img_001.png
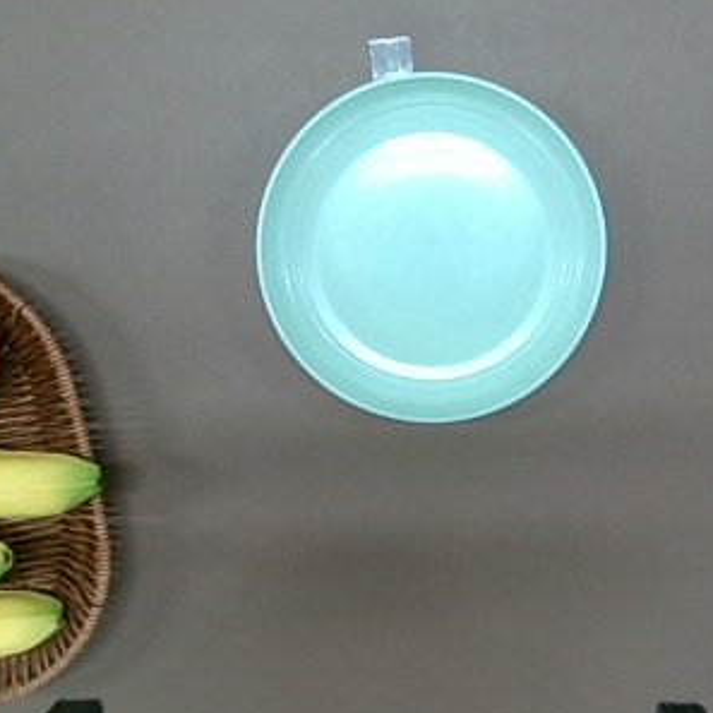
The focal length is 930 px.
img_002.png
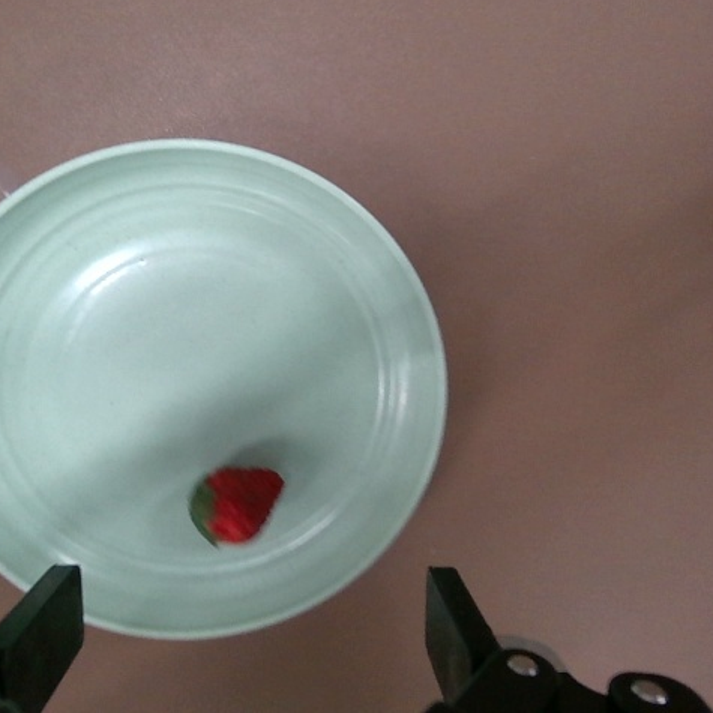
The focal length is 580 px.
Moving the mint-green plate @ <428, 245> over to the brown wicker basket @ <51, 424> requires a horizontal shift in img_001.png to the left.
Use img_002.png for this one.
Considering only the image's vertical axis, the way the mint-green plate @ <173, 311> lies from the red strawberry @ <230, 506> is up.
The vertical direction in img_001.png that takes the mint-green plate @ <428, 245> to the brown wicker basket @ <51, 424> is down.
